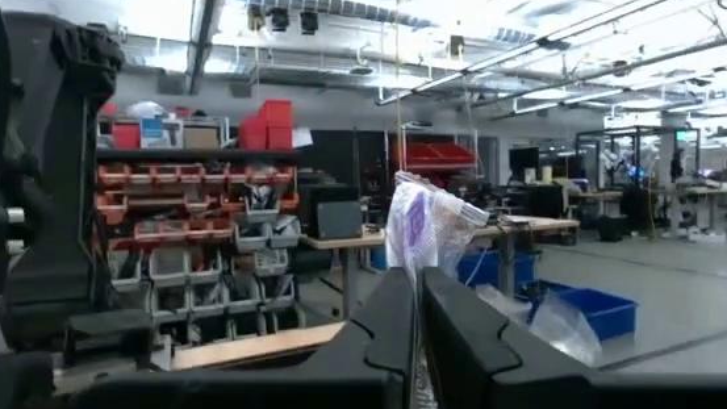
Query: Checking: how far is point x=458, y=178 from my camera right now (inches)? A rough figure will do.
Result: roughly 195 inches
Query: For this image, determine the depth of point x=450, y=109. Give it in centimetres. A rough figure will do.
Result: roughly 518 centimetres
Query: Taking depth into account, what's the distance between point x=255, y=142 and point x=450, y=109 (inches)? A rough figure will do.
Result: roughly 142 inches
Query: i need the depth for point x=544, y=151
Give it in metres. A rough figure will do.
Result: roughly 5.13 metres
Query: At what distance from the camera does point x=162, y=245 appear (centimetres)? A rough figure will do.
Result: roughly 193 centimetres
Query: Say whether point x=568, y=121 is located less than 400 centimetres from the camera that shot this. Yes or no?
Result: no
